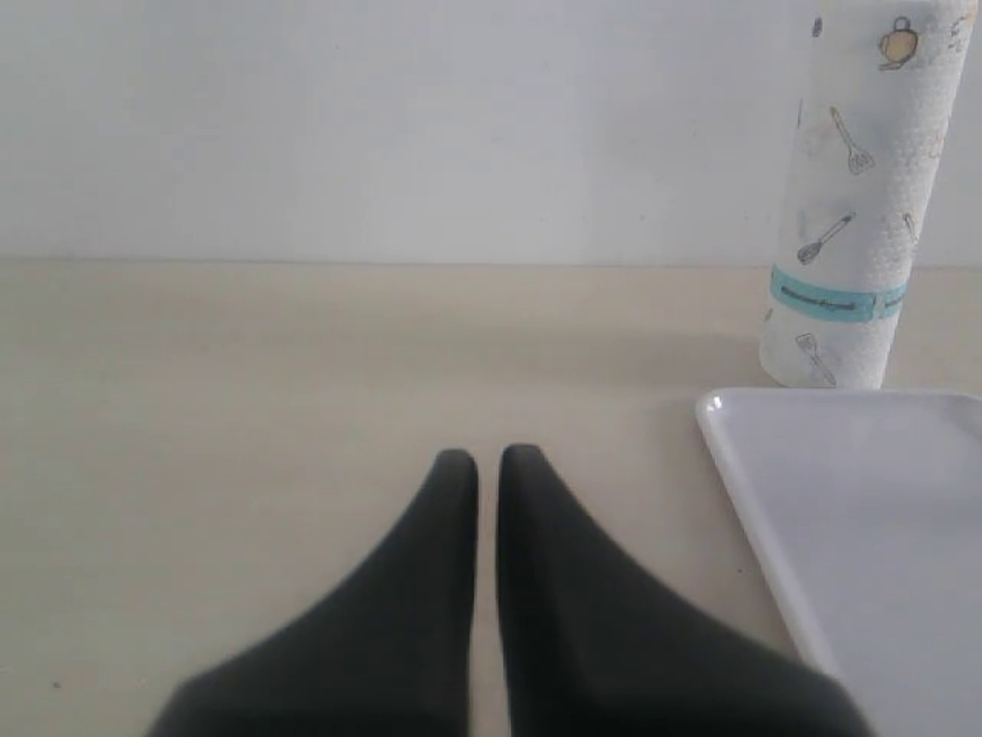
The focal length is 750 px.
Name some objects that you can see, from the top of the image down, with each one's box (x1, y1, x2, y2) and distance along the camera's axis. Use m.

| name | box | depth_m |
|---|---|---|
| paper towel roll | [760, 0, 977, 388] | 0.417 |
| white plastic tray | [697, 388, 982, 737] | 0.404 |

